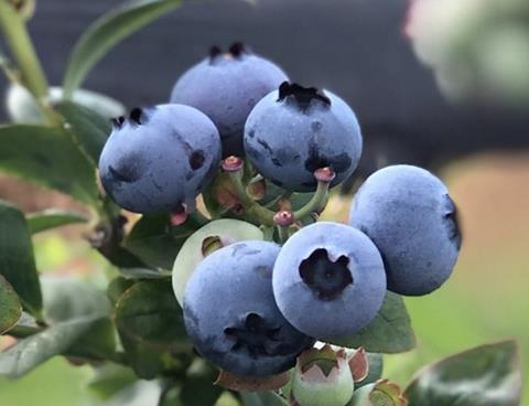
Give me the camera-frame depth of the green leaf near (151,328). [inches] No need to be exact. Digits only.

11

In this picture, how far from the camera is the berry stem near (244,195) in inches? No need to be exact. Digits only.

10

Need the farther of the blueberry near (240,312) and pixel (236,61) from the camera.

pixel (236,61)

